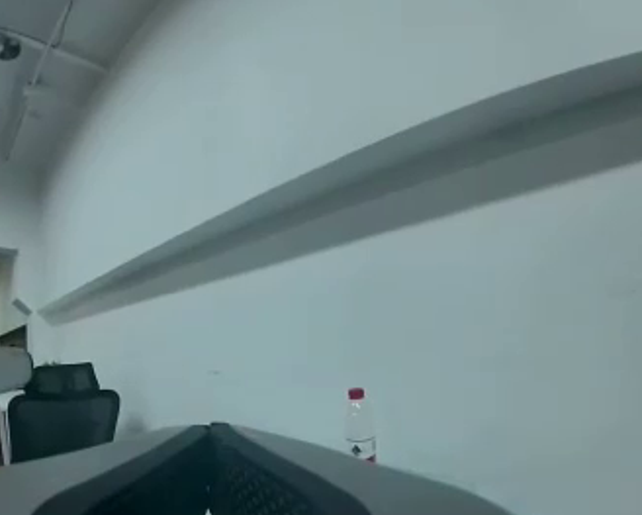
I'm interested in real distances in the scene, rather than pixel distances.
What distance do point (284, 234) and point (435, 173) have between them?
0.47 meters

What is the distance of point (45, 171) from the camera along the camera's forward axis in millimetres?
2286

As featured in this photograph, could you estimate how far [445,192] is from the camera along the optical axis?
77.7 cm

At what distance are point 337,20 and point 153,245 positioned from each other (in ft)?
3.31

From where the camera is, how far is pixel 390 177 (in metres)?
0.85

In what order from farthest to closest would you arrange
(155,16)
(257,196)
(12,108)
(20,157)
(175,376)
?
(20,157) → (12,108) → (155,16) → (175,376) → (257,196)

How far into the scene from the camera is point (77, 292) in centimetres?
147.9

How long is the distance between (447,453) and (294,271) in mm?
649

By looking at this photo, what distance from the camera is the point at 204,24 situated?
1.10 metres

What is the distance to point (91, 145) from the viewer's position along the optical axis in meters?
1.58

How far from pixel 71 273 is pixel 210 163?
1.42 meters

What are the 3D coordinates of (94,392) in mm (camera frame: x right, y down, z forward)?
(-985, 621, 980)

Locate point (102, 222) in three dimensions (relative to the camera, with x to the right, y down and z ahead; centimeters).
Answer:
(-116.2, -22.4, 131.2)

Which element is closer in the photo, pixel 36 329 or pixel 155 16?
pixel 155 16

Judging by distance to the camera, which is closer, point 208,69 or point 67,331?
point 208,69

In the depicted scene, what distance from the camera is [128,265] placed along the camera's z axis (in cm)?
116.9

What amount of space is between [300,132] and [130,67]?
1546mm

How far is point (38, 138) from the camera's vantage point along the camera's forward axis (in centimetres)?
195.9

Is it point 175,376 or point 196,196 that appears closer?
point 196,196

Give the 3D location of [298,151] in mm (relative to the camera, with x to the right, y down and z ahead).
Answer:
(-51, -283, 790)

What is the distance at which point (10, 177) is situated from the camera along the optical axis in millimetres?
2020

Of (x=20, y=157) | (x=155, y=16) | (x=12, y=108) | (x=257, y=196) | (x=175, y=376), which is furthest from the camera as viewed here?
(x=20, y=157)

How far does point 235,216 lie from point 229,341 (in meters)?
0.45
